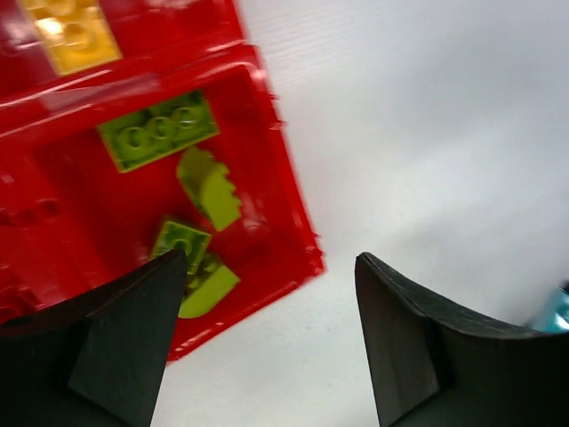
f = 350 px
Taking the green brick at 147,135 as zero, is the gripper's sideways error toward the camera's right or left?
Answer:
right
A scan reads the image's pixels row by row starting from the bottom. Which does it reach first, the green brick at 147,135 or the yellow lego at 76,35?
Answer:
the green brick
